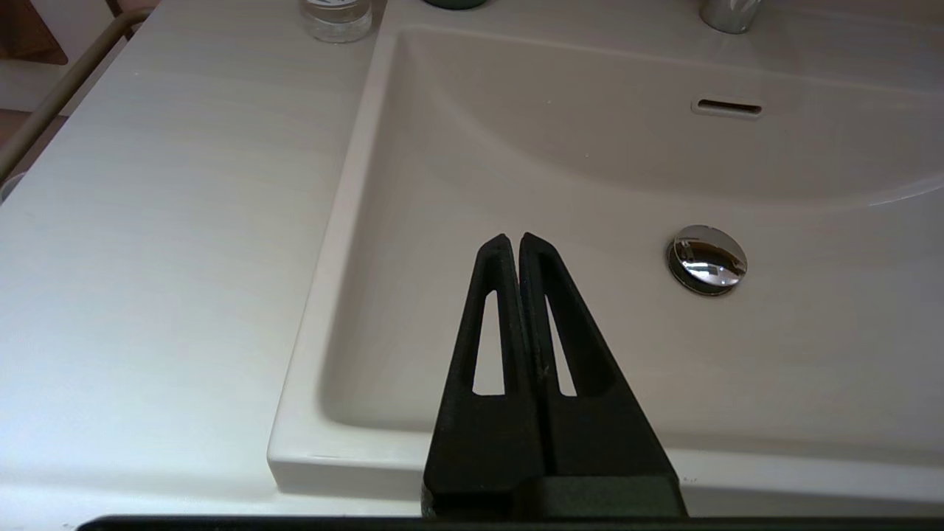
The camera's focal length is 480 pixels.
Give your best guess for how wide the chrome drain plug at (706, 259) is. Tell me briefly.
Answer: I'd say 2.6 inches.
